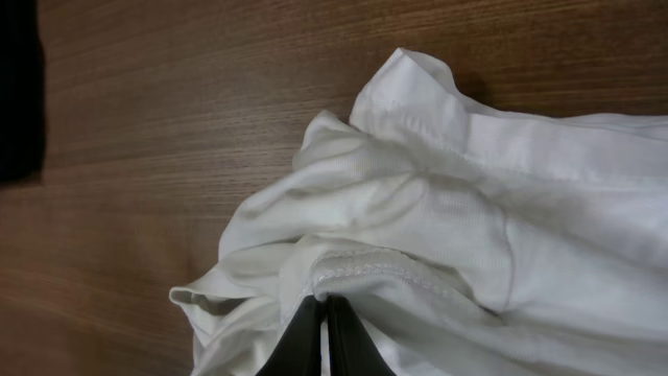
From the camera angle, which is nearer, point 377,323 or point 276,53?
point 377,323

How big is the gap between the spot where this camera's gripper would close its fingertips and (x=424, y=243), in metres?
0.047

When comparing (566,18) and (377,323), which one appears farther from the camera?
(566,18)

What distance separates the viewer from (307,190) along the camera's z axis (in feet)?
0.469

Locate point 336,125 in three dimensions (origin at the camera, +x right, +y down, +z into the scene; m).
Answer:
(0.003, -0.026, 0.147)

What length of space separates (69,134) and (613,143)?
368mm

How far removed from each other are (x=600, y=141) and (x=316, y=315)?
5.06 inches

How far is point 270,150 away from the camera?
210mm

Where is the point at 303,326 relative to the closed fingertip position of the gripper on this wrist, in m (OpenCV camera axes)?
(-0.006, -0.005, -0.023)

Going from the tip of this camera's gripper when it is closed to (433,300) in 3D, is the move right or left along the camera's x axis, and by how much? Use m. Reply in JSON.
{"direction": "right", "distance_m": 0.036}

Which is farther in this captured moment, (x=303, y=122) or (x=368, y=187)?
(x=303, y=122)

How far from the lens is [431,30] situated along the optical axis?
0.174 m

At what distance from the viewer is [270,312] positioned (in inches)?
6.26

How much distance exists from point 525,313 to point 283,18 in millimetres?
200

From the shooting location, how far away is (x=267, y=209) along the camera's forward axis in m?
0.148

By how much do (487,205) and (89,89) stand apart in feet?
1.020

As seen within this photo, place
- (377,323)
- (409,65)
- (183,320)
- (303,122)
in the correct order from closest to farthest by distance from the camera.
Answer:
(377,323)
(409,65)
(303,122)
(183,320)

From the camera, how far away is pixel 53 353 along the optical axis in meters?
0.295

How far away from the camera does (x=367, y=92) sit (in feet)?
0.467

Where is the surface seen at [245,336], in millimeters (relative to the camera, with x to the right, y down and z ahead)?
(-40, 70, 158)

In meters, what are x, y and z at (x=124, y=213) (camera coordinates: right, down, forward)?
(-0.160, 0.021, 0.260)

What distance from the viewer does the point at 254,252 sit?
156 mm

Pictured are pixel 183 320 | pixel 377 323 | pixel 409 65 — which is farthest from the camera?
pixel 183 320

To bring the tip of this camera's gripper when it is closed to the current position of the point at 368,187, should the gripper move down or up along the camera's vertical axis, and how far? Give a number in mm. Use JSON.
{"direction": "up", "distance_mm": 35}

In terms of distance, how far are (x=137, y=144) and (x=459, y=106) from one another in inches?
9.08

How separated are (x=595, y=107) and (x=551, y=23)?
4.3 centimetres

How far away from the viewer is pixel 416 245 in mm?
124
